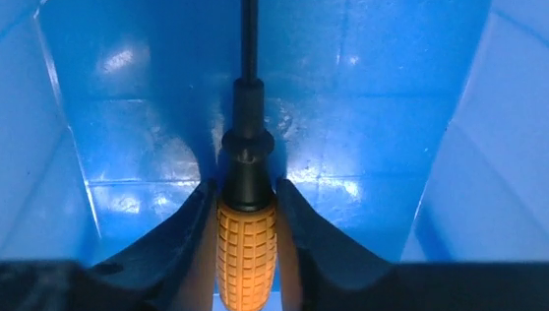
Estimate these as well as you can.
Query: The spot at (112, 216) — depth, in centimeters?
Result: The distance between the lens and the spot at (112, 216) is 15.6 centimeters.
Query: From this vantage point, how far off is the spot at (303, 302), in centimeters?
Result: In camera coordinates, the spot at (303, 302) has a depth of 7.7 centimeters.
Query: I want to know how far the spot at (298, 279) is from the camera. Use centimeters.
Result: The spot at (298, 279) is at a depth of 8.3 centimeters.
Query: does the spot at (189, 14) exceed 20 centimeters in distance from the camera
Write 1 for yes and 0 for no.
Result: 0
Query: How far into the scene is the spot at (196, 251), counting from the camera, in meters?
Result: From where the picture was taken, the spot at (196, 251) is about 0.090 meters away.
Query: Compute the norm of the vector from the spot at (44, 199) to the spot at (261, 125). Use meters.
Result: The direct distance between the spot at (44, 199) and the spot at (261, 125) works out to 0.067 meters.
